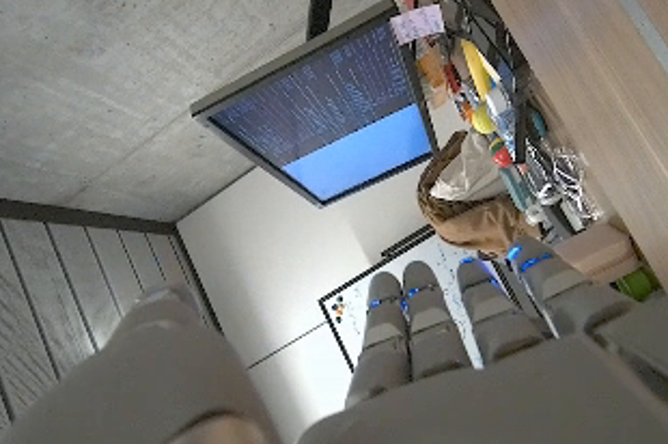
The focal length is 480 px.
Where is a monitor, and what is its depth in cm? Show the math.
Location: (324, 117)
Edge pixels: (252, 159), (416, 73)
Apparent size = √((416 - 252)² + (159 - 73)²) = 185 px
Real size ≈ 36.9 cm
Depth = focal length × real size / apparent size = 480 × 36.9 / 185 = 95.7 cm
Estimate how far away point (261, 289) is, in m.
2.606
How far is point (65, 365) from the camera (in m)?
1.699
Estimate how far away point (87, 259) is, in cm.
203.9
